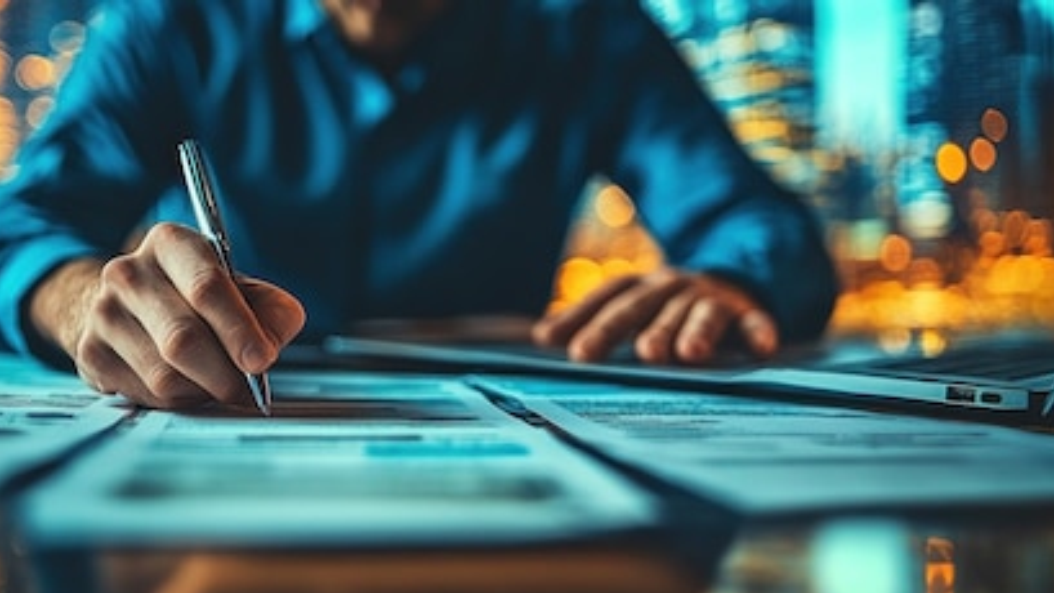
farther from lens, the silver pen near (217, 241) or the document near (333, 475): The silver pen
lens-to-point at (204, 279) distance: 73.8 cm
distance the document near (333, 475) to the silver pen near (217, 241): 21.4 cm
